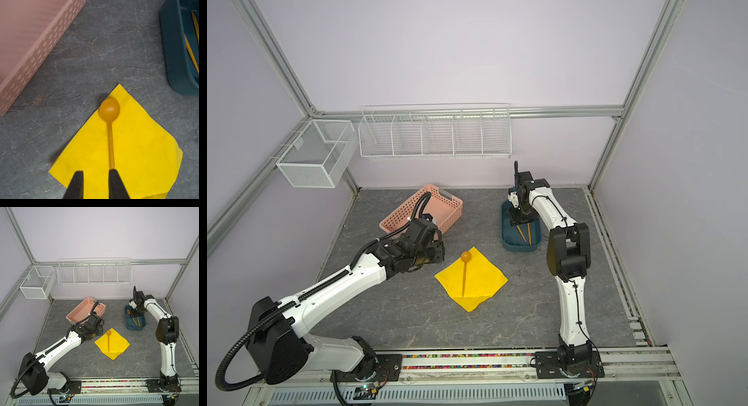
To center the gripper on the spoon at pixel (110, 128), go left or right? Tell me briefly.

Right, I think.

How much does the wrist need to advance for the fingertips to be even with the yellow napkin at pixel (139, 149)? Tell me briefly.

Looks like 141 millimetres.

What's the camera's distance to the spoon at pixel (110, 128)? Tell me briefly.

About 264 millimetres.

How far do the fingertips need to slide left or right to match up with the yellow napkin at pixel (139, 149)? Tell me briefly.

About 92 millimetres right, I think.

